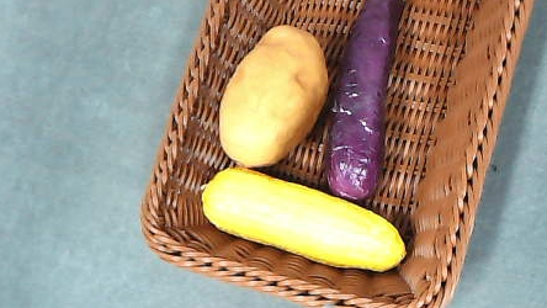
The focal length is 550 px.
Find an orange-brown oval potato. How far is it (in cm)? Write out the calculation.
Location: (274, 95)
Edge pixels: (240, 165), (307, 32)
Span in pixels = √((307 - 240)² + (165 - 32)²) = 149 px
Physical span ≈ 9.1 cm
Distance = focal length × physical span / span in pixels = 550 × 9.1 / 149 = 33.6 cm
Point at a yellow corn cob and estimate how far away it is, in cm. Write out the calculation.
Location: (302, 219)
Edge pixels: (204, 190), (406, 254)
Span in pixels = √((406 - 204)² + (254 - 190)²) = 212 px
Physical span ≈ 13.1 cm
Distance = focal length × physical span / span in pixels = 550 × 13.1 / 212 = 34.0 cm
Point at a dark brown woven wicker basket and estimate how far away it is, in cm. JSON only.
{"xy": [474, 113], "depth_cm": 32.3}
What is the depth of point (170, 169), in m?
0.34
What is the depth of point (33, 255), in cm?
41.4
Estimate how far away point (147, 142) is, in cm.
41.5
